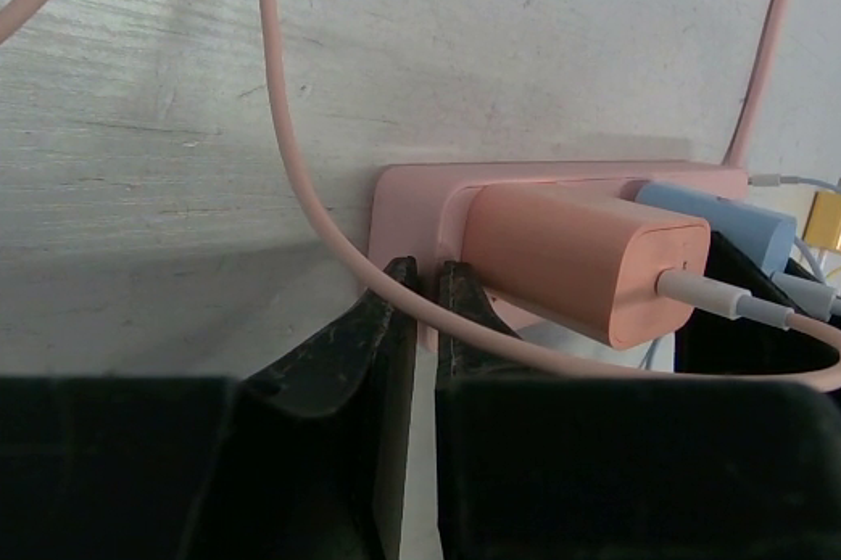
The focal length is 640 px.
If the arm must grab whichever item is horizontally nearer the left edge of the image, which does it take, the pink power strip or the yellow connector?

the pink power strip

In a Ken Burns effect going from the pink power strip to the yellow connector, does the view drift left or right?

right

Suppose a sound pulse were emitted from the camera. Which would it hit sooner, the pink power strip or the yellow connector?

the pink power strip

